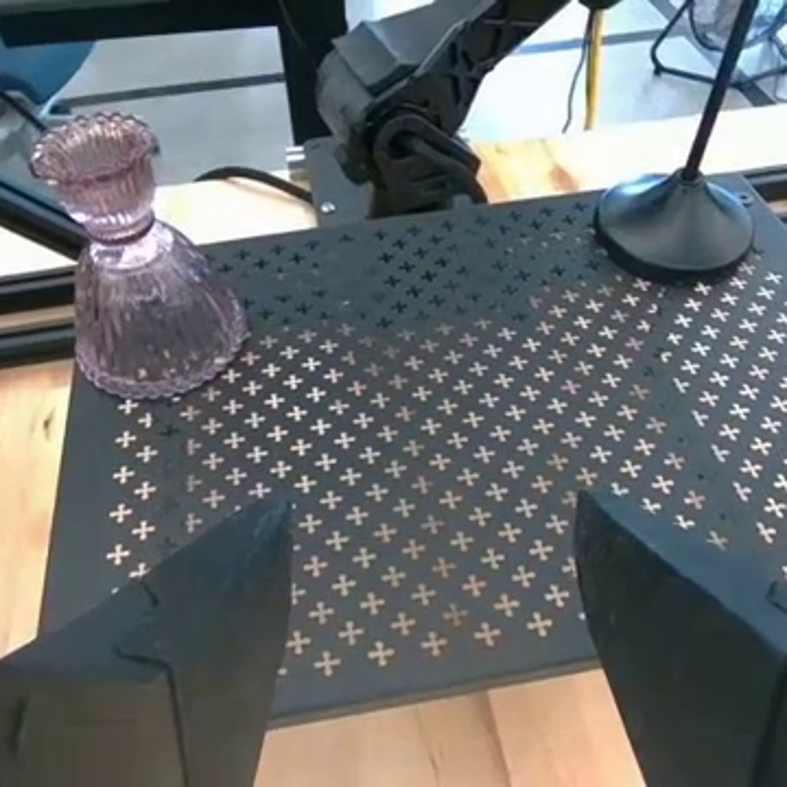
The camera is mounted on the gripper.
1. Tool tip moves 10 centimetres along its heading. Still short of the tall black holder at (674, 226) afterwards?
Yes.
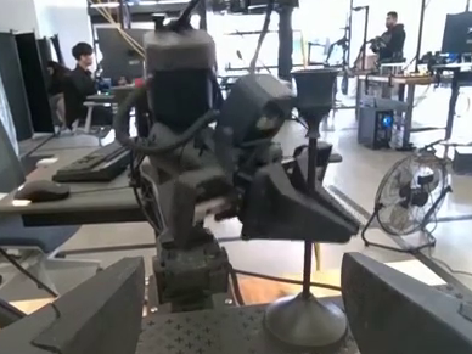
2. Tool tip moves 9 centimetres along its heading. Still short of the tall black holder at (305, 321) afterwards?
Yes.
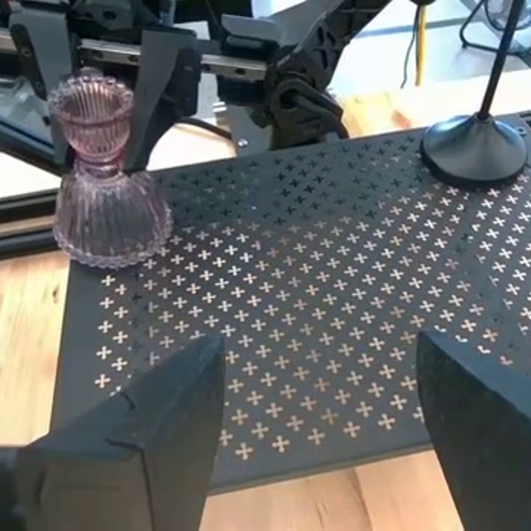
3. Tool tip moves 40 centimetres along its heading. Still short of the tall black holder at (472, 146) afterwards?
No.
